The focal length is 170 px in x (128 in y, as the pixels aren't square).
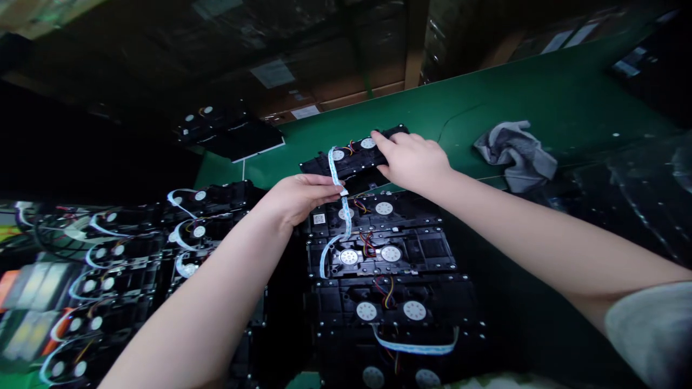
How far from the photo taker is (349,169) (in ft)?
0.948

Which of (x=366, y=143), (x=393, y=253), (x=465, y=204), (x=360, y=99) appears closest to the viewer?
(x=465, y=204)

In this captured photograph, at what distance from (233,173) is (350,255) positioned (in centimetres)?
55.7

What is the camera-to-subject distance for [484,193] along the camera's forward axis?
0.184 meters

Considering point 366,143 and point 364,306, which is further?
point 366,143

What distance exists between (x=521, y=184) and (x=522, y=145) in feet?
0.335

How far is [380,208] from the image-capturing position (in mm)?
240

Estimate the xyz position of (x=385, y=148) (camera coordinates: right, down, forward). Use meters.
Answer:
(0.043, -0.080, 0.228)

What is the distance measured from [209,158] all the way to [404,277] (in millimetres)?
755

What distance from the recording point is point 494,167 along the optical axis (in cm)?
38.1

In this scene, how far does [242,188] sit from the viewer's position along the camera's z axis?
0.335m

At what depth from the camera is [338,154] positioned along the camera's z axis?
0.269 m

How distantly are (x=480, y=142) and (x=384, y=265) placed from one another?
423 millimetres

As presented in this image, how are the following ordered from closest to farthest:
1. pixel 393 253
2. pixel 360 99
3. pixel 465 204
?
pixel 465 204 < pixel 393 253 < pixel 360 99

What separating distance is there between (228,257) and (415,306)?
0.212 meters

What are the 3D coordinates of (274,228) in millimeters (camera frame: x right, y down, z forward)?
(-86, 49, 188)

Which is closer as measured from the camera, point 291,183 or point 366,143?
point 291,183

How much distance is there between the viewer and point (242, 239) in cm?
16.8

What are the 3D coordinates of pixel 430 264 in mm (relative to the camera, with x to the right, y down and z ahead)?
(104, 124, 230)

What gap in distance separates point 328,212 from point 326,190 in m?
0.082

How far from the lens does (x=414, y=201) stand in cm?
25.8

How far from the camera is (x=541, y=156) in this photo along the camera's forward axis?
328 millimetres
